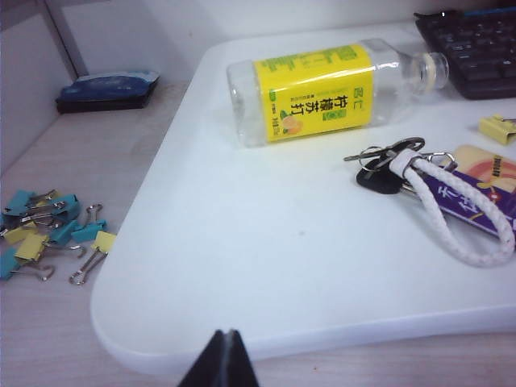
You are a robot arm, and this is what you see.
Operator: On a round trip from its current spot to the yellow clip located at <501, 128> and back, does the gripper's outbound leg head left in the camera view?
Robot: no
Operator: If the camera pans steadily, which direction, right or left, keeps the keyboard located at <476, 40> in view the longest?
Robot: right
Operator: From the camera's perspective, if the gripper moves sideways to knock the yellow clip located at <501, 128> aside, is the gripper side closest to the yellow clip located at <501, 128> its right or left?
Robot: right
